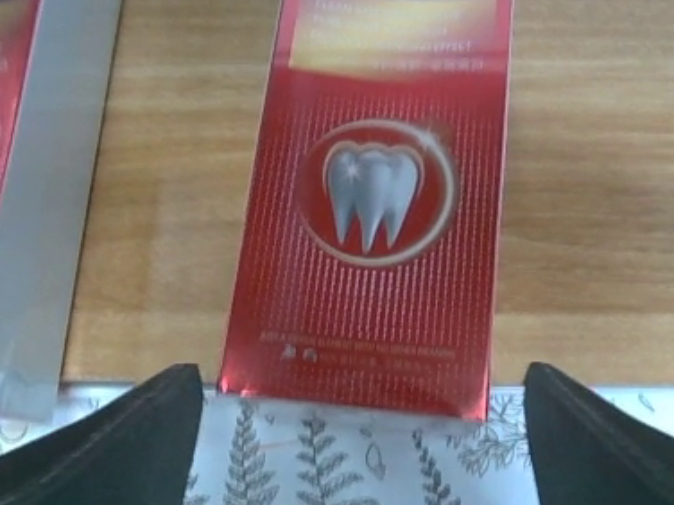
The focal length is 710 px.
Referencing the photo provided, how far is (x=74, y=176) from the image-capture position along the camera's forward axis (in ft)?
0.639

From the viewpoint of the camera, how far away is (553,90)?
20.2 centimetres

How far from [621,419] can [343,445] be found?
0.097m

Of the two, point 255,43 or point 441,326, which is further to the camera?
point 255,43

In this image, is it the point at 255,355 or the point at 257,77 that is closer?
the point at 255,355

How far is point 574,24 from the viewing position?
209 millimetres

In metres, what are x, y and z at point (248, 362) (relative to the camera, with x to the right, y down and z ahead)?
(-0.018, 0.023, 0.144)

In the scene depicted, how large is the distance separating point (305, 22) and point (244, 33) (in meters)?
0.053

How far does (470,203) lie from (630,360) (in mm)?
65

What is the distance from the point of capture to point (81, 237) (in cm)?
20.0

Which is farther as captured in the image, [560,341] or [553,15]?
[553,15]

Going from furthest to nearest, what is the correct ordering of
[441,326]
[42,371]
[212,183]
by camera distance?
[212,183] → [42,371] → [441,326]

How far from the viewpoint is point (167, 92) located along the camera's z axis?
0.213 m

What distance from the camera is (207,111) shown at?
21.0cm

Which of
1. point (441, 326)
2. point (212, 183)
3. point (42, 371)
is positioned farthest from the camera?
point (212, 183)

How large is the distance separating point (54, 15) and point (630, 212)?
0.158 metres

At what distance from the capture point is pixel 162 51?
0.218 meters

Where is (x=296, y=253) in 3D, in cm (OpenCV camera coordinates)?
(-0.8, 0.0, 15.1)

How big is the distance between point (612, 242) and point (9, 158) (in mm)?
151

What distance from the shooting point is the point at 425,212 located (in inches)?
5.99

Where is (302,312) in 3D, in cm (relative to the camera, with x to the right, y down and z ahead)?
(-0.7, 1.3, 14.7)

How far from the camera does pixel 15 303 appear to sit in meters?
0.168

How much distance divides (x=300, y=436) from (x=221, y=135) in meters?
0.089
